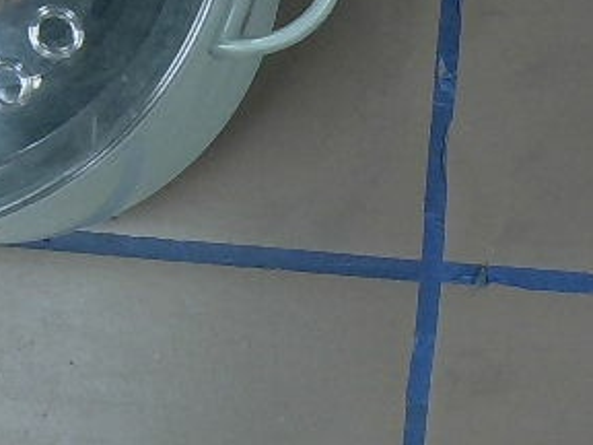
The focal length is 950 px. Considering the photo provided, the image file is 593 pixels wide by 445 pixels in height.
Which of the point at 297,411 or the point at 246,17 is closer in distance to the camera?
the point at 246,17

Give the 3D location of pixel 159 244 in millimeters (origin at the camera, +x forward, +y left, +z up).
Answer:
(445, 62, -10)

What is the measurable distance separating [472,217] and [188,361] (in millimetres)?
147

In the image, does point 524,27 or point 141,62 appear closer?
point 141,62

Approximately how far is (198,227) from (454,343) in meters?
0.129

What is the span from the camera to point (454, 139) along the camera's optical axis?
432mm

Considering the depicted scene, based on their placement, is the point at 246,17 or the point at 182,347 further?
the point at 182,347

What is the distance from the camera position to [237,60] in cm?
34.6

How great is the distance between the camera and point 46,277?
1.478ft

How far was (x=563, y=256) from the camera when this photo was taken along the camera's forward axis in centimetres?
42.9

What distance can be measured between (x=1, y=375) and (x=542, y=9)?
0.300 m

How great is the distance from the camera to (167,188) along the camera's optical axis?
0.444 m

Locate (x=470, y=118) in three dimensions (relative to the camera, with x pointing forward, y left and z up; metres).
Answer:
(0.431, -0.080, 0.048)

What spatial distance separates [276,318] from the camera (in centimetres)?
44.2

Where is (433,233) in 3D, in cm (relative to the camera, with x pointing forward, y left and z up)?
(43.4, -6.3, -0.5)

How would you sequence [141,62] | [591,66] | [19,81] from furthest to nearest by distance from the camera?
[591,66] → [19,81] → [141,62]

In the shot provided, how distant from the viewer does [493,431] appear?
43.5 cm

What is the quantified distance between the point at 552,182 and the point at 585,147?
2.2 centimetres

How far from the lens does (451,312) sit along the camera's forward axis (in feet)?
1.426

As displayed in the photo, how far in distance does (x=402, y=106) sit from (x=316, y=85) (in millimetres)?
41

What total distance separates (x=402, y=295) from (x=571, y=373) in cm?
8.7

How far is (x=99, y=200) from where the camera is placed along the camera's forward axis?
13.89 inches

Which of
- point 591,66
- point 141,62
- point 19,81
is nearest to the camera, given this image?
point 141,62
